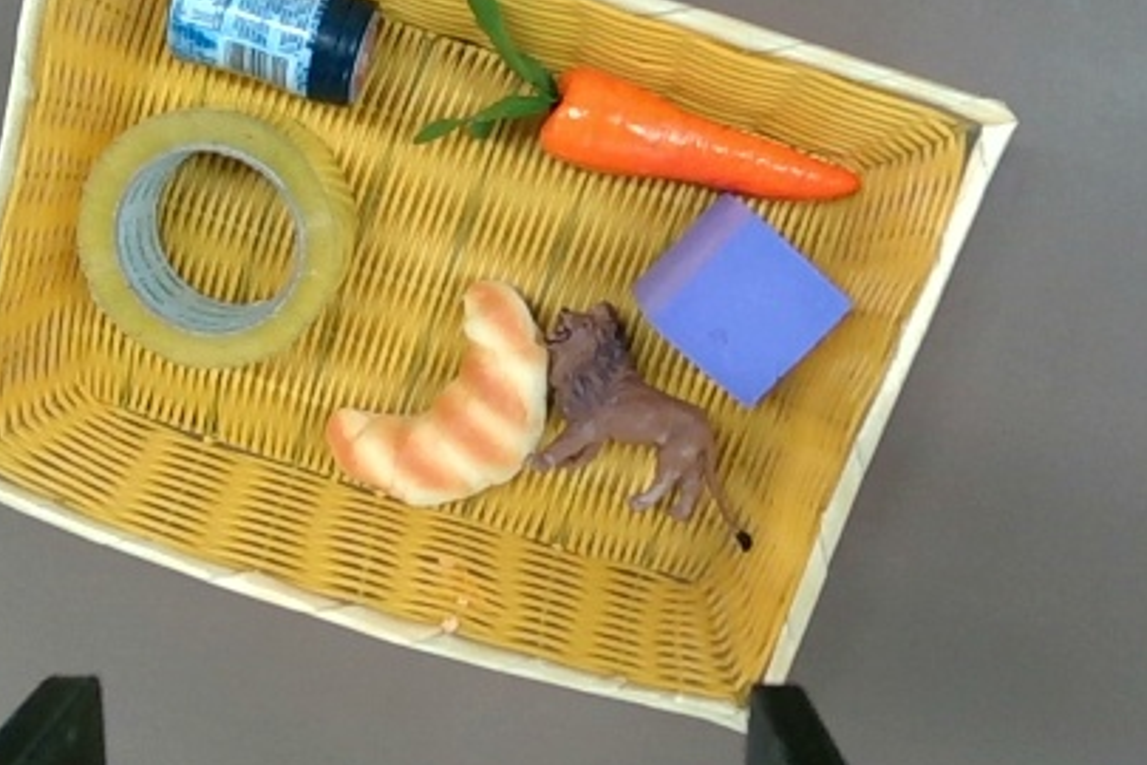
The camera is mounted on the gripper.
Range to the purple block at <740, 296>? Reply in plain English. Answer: In this image, the depth of the purple block at <740, 296> is roughly 0.450 m.
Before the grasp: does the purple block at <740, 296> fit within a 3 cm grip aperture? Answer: no
